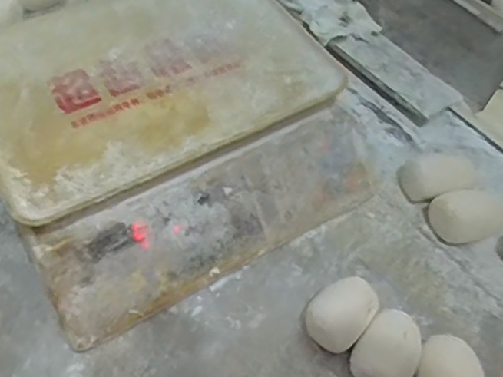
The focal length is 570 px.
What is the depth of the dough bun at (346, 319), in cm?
49.5
